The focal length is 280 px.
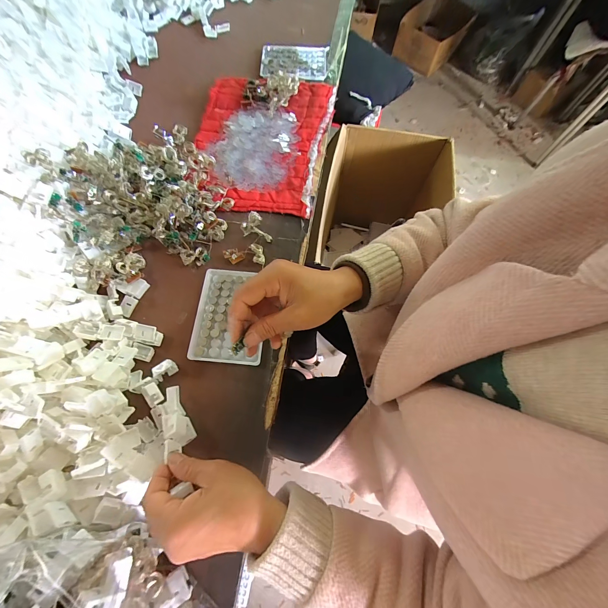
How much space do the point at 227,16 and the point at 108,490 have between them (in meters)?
0.948

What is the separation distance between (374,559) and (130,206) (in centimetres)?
51.7

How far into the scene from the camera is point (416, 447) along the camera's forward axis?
0.806 feet

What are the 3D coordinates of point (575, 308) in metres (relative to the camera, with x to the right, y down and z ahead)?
(0.153, 0.002, 0.157)

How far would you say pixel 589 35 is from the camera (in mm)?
1074

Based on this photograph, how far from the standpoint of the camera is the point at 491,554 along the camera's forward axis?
0.172 m

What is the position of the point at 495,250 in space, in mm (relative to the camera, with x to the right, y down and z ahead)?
(152, -43, 221)

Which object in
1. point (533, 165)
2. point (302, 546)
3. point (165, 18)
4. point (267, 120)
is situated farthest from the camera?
point (533, 165)

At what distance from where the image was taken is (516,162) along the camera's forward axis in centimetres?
137.5

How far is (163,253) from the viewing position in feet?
1.352

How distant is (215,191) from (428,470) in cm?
44.0

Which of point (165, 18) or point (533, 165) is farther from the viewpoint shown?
point (533, 165)

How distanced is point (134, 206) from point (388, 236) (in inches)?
14.50

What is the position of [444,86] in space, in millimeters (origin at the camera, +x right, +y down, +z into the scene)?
(812, -1260, 1606)

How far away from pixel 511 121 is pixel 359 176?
46.34 inches

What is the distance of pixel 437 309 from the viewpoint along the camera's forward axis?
23.2 centimetres

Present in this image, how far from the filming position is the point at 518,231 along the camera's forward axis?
0.206 m

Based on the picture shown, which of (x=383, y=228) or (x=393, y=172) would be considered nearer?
(x=393, y=172)

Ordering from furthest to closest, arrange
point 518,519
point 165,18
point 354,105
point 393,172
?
point 393,172
point 354,105
point 165,18
point 518,519

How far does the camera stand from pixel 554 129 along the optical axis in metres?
1.442

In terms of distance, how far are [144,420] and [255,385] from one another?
13.4 cm

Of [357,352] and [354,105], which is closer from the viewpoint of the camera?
[357,352]

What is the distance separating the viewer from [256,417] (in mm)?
349
